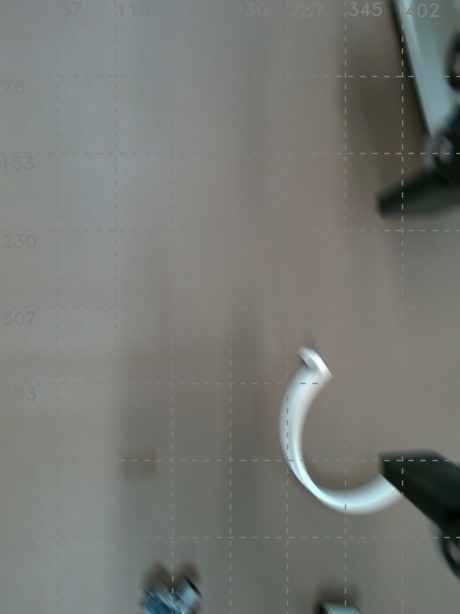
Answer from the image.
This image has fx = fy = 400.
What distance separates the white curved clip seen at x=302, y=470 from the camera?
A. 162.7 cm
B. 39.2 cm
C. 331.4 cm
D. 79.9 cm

B. 39.2 cm

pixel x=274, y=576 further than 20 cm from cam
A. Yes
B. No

A. Yes

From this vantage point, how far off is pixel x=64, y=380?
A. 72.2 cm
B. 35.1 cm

B. 35.1 cm

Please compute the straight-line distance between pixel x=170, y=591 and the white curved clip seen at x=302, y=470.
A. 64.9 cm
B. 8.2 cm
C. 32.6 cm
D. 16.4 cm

D. 16.4 cm

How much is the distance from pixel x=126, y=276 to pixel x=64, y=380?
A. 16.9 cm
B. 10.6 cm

B. 10.6 cm

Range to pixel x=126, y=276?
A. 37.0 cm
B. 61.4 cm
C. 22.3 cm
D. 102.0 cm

A. 37.0 cm

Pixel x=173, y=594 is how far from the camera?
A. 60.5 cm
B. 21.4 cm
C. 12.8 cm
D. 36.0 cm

D. 36.0 cm

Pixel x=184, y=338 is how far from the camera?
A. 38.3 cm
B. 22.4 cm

A. 38.3 cm

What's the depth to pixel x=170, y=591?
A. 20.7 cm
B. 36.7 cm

B. 36.7 cm

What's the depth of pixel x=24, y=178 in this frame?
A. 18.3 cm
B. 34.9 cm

B. 34.9 cm

